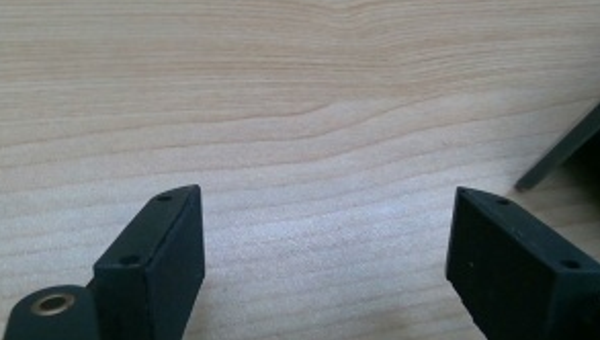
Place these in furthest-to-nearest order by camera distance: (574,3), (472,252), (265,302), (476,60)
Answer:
(574,3)
(476,60)
(265,302)
(472,252)

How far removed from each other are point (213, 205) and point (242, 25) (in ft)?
0.252

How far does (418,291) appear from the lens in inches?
4.87

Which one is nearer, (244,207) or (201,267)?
(201,267)

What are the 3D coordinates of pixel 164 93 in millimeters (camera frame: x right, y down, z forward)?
(-45, -25, 148)

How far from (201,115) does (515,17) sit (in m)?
0.141

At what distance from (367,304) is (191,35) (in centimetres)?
11.2

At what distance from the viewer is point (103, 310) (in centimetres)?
6.6

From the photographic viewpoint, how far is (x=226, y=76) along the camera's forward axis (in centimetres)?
15.6

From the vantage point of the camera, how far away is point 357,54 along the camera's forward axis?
0.170m

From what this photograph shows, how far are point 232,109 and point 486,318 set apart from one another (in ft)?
0.324

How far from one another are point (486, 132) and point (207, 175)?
3.84 inches

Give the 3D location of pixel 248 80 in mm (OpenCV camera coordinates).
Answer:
(-18, -31, 156)

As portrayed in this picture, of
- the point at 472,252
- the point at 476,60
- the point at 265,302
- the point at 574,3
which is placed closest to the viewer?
the point at 472,252

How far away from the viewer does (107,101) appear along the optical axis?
0.471ft

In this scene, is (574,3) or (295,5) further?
(574,3)

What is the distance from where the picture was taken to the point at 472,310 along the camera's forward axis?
90mm

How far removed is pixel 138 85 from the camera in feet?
0.487

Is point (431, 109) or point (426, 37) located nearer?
point (431, 109)

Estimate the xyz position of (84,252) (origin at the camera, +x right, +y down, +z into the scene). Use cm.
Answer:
(-5.8, 2.2, 11.6)

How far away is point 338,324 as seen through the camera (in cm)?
11.6

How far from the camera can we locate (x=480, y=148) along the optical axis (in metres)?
0.154

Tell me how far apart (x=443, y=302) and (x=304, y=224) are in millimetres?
45
